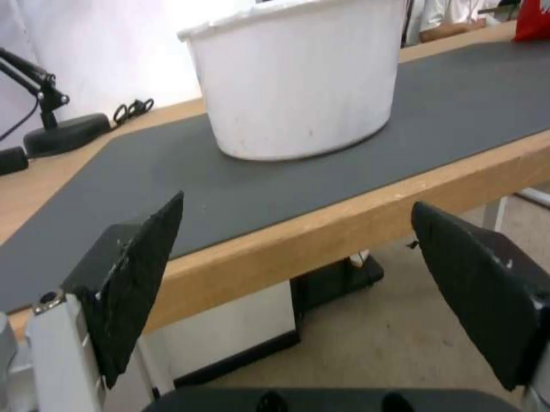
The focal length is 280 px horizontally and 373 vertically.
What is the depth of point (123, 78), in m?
0.708
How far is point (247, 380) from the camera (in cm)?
104.1
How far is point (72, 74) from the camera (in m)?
0.680
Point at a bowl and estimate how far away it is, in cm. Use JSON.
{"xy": [297, 79], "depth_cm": 22.1}
